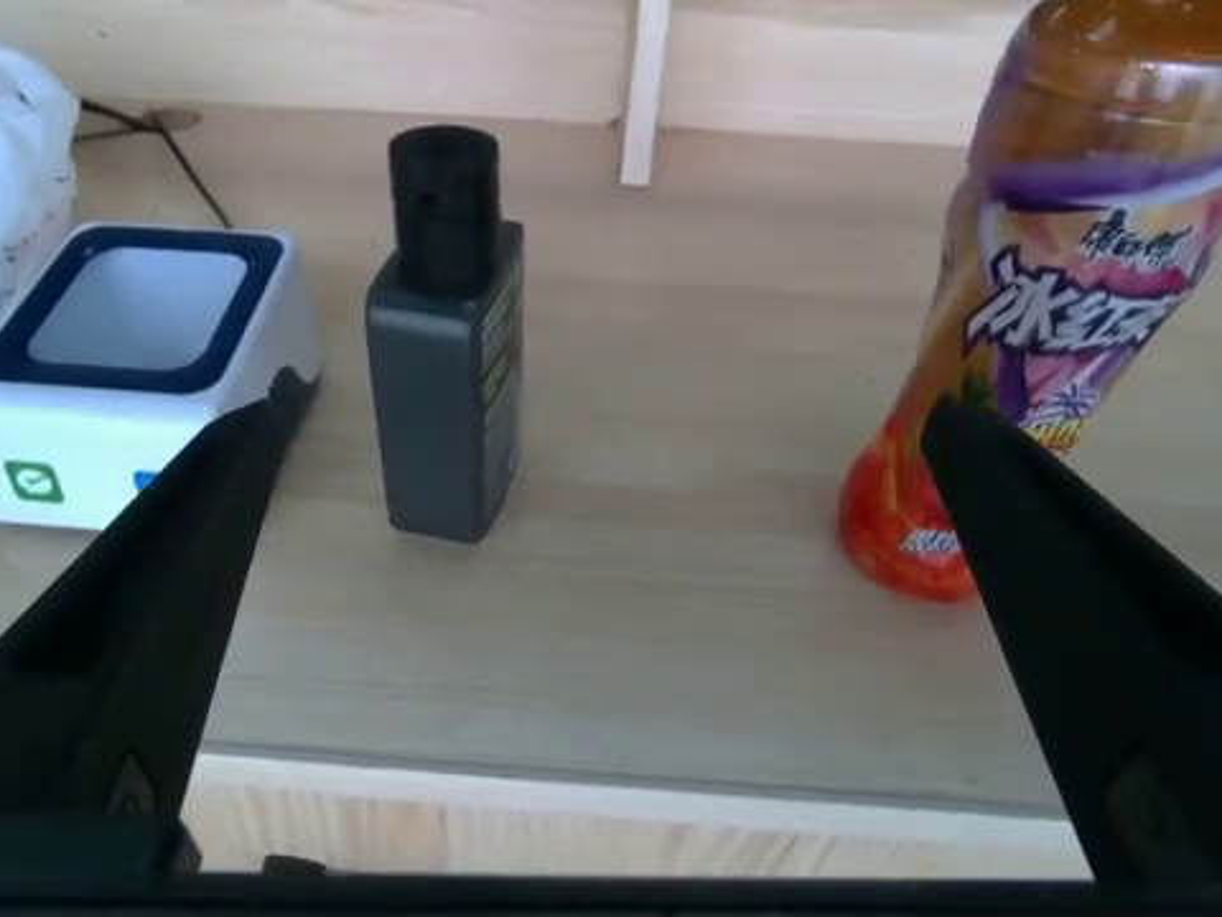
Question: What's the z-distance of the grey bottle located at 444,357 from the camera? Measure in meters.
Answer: Maybe 0.254 m.

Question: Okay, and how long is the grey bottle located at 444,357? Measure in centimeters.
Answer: 14.0 cm.

